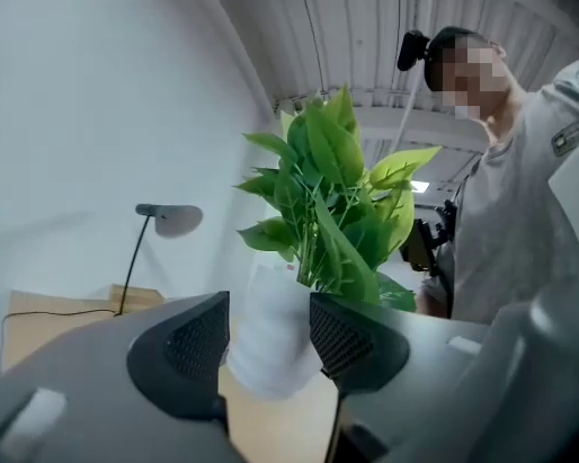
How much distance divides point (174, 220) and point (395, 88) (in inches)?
87.54

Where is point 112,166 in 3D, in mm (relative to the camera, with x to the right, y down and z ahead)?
(-687, -245, 424)

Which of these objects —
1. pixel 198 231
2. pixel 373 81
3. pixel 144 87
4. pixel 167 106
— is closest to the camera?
pixel 144 87

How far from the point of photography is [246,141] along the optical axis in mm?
1313

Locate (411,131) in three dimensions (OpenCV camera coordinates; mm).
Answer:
(1314, -1004, 1440)

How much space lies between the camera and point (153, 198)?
64.9cm

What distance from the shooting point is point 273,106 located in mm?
1492

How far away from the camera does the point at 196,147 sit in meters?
0.832

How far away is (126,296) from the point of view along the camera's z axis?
474 millimetres

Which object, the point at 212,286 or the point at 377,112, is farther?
the point at 377,112

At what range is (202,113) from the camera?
31.40 inches

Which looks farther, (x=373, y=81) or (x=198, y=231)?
(x=373, y=81)

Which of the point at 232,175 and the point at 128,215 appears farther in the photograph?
the point at 232,175

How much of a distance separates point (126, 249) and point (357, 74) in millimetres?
2258

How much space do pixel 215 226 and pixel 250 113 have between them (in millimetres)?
1056

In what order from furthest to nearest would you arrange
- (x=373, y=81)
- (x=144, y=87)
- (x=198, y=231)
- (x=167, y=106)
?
(x=373, y=81), (x=198, y=231), (x=167, y=106), (x=144, y=87)

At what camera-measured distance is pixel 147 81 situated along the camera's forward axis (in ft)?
1.401

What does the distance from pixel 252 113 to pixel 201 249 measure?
50.09 inches

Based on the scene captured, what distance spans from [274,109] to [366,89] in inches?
40.21

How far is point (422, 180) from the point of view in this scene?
2.085 metres

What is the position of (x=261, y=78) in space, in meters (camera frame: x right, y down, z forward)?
(-0.208, -1.370, 1.166)

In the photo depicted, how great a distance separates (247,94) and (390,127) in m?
1.455

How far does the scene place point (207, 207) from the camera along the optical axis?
40.75 inches
